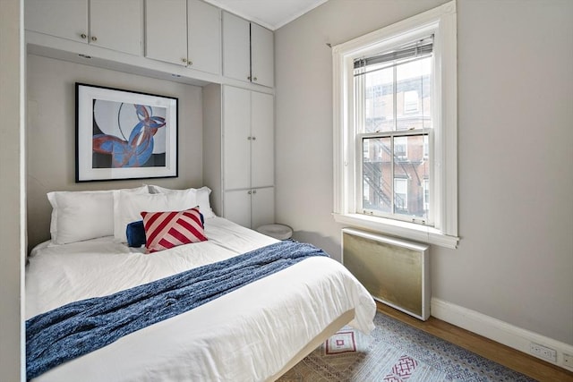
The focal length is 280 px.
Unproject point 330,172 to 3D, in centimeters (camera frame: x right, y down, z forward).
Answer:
(47, -20, 292)

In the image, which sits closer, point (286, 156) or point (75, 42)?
point (75, 42)

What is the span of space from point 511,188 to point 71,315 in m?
2.53

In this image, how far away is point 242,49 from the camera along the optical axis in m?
3.11

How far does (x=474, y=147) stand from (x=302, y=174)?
5.58 feet

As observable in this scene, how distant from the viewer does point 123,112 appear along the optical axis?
263cm

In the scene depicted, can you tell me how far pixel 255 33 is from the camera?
324 centimetres

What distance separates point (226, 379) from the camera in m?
1.10

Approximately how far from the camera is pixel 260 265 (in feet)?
5.68

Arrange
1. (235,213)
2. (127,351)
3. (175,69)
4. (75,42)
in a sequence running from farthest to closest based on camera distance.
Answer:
(235,213) → (175,69) → (75,42) → (127,351)

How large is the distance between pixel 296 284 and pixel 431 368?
103 cm

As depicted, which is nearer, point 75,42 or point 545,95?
point 545,95

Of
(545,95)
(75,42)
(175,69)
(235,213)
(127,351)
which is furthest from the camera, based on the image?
(235,213)

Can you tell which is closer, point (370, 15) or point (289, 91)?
point (370, 15)

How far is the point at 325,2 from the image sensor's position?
9.29ft

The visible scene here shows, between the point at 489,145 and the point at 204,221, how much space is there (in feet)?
8.05

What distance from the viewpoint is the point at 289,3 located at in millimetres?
2906

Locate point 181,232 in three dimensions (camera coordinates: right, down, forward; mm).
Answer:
(-803, 314, 2121)

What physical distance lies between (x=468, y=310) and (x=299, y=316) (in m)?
1.44

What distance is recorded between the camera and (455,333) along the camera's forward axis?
2027mm

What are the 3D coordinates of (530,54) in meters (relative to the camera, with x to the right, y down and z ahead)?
(1.50, -0.84, 1.71)

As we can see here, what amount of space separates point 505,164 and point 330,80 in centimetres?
171

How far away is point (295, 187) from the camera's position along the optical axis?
3.31 meters
